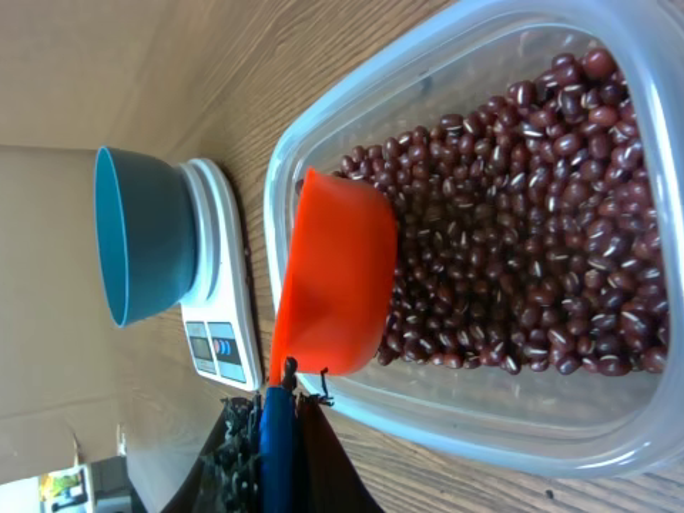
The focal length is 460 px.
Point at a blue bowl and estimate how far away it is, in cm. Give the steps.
Position in the image: (144, 211)
Edge pixels: (137, 155), (154, 313)
Size in the image = sqrt((154 - 137)**2 + (313 - 155)**2) = 159 px
Real size ~ 13.7 cm
Distance = focal length * real size / size in the image = 460 * 13.7 / 159 = 39.6 cm
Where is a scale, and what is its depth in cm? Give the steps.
Position in the image: (221, 334)
Edge pixels: (195, 158), (227, 384)
Size in the image = sqrt((227 - 195)**2 + (384 - 158)**2) = 228 px
Real size ~ 21.6 cm
Distance = focal length * real size / size in the image = 460 * 21.6 / 228 = 43.6 cm
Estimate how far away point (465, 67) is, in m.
0.133
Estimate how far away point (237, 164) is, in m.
0.419
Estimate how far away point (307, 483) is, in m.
0.063
